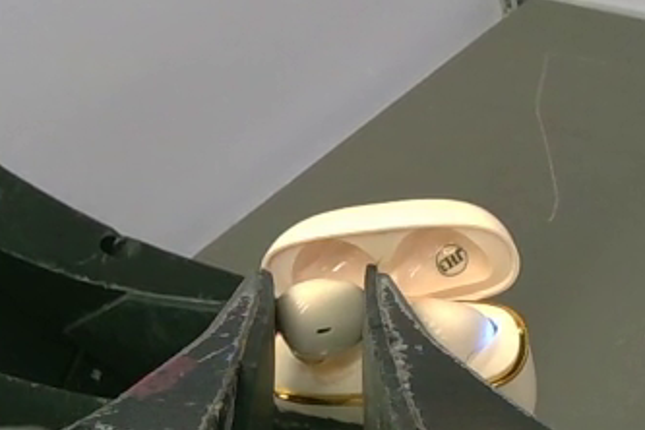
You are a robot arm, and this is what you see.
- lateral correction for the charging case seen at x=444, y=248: right: 2.5 cm
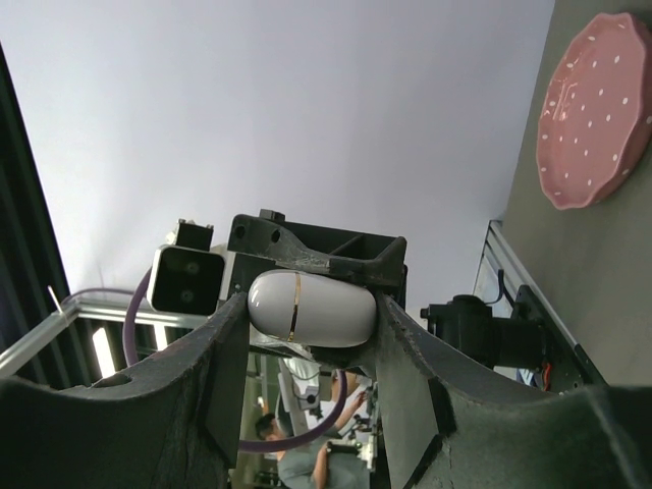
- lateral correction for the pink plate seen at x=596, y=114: right: 28.9 cm
